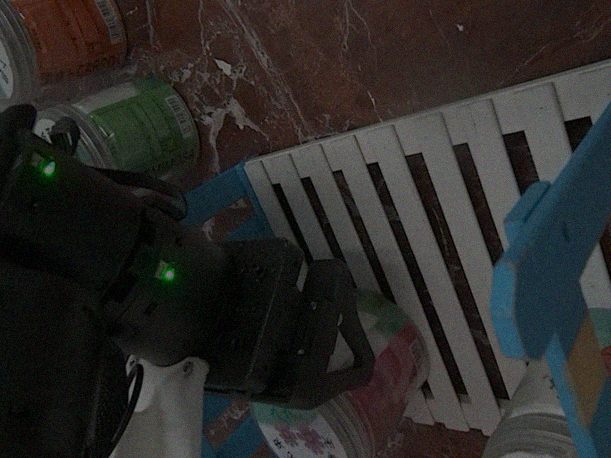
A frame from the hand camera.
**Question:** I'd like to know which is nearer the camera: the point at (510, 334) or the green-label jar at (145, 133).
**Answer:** the point at (510, 334)

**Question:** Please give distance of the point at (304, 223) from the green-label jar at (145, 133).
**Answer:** 13.8 cm

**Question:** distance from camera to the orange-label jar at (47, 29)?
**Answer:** 41.1 cm

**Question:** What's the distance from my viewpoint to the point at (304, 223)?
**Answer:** 38.6 cm

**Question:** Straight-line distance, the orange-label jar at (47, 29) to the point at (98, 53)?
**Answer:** 4.0 cm

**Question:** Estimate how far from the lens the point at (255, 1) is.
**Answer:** 34.0 cm

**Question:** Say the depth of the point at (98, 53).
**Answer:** 44.3 cm

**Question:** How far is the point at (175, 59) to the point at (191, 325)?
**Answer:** 24.1 cm

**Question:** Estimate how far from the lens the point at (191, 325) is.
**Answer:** 25.5 cm

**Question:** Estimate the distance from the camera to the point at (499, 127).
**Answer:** 24.5 cm

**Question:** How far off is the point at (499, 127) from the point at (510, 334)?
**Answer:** 17.0 cm

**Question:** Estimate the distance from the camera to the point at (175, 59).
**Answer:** 42.6 cm

